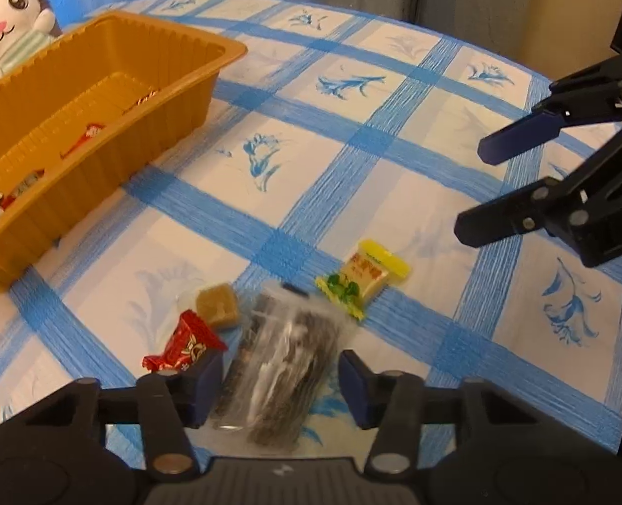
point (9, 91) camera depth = 24.5 cm
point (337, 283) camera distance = 19.0 cm
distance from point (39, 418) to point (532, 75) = 48.8 cm
